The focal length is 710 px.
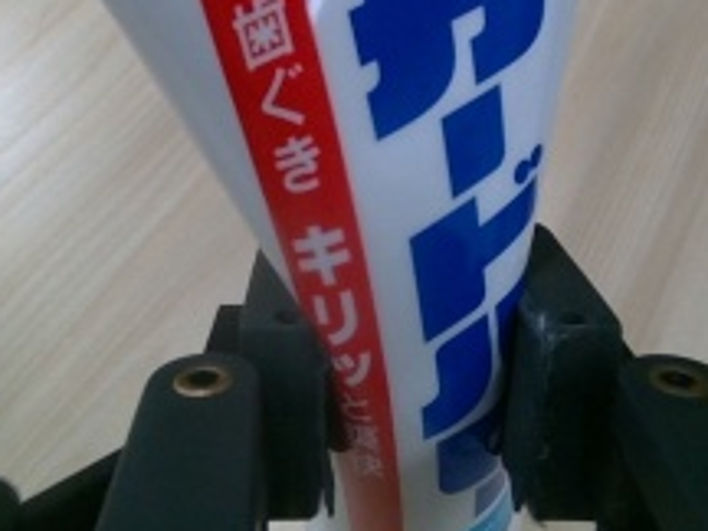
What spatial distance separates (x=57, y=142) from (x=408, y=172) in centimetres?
25.2

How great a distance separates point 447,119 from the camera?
0.203 feet

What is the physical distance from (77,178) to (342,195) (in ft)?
0.767

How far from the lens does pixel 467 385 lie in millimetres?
84

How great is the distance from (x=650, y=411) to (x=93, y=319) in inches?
8.22

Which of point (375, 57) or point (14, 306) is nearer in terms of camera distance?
point (375, 57)

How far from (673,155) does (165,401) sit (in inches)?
9.75

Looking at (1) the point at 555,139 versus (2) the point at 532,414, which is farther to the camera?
(1) the point at 555,139

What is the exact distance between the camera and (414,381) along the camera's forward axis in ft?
0.266

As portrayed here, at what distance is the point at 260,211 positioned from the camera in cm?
6.7

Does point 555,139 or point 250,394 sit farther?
point 555,139

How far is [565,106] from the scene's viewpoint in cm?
28.0

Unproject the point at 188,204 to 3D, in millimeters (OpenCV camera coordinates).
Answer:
(-62, -23, 263)

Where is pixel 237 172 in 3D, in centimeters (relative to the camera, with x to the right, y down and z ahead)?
(-1.1, -0.9, 6.4)

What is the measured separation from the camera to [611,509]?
0.251 ft

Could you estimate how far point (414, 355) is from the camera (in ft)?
0.258

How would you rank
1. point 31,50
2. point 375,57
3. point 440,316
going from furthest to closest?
1. point 31,50
2. point 440,316
3. point 375,57

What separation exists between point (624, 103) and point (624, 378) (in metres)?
0.236

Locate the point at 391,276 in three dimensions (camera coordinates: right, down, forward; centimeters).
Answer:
(0.4, 0.1, 7.1)

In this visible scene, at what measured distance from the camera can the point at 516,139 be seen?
0.066 m

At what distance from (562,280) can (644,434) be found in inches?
0.86

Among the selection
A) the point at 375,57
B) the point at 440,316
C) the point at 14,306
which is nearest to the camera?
the point at 375,57

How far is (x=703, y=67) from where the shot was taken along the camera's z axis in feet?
0.946
